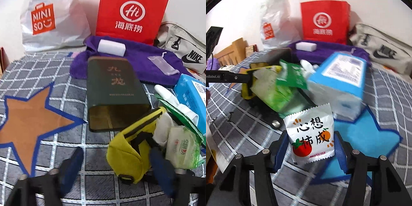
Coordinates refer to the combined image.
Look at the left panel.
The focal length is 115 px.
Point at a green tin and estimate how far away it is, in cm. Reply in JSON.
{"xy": [115, 94], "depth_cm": 13.4}
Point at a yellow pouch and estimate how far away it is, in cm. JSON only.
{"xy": [130, 150], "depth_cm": 10.5}
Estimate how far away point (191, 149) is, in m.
0.116
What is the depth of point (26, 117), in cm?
15.3
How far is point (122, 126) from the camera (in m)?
0.175
